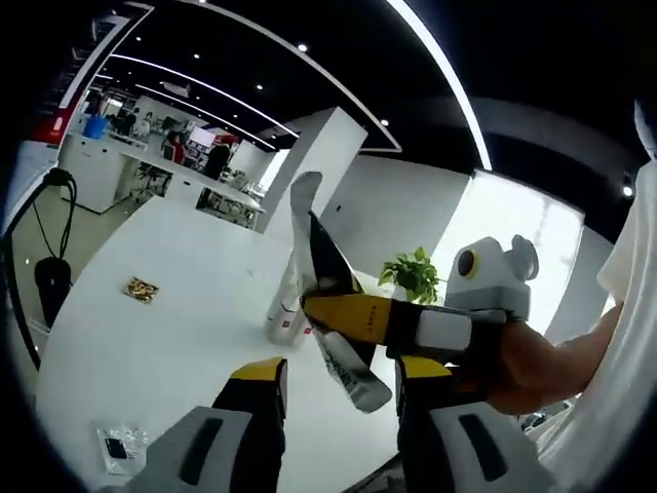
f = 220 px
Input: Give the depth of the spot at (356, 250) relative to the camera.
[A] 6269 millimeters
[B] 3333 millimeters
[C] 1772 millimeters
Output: B
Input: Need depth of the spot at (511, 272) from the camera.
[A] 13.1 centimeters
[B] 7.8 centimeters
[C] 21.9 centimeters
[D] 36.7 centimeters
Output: A
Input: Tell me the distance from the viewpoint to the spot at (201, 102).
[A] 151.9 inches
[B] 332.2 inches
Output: A
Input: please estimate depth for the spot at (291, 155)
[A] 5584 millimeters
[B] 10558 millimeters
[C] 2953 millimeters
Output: C
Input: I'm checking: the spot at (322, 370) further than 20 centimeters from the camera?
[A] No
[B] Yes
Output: B
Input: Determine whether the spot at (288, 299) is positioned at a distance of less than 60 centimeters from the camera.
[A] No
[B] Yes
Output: B
